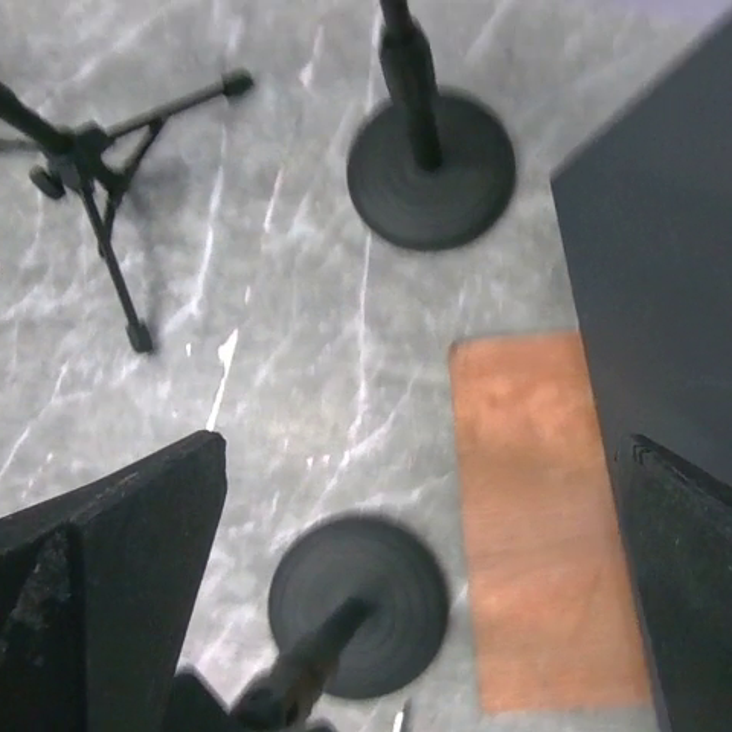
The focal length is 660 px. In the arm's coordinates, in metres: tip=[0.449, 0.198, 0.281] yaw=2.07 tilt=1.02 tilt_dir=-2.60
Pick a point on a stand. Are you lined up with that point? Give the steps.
Stand: pixel (432, 153)
Where the gripper would land, going straight down: (469, 456)
Error right in the image ≈ -0.019 m
Error up in the image ≈ 0.181 m
Image right, in the arm's axes = (cos(yaw), sin(yaw)) = (cos(2.07), sin(2.07)) = (-0.479, 0.878)
Image up, in the arm's axes = (-sin(yaw), cos(yaw)) = (-0.878, -0.479)
Move = error right × image right + error up × image up = -0.019 × (-0.479, 0.878) + 0.181 × (-0.878, -0.479) = (-0.150, -0.103) m
Goal = tip + move = (0.449, 0.198) + (-0.150, -0.103) = (0.299, 0.095) m
Distance to move = √((-0.150)² + (-0.103)²) = 0.182 m
Lined up (within 0.02 m)? 0.182 ≥ 0.02, so no
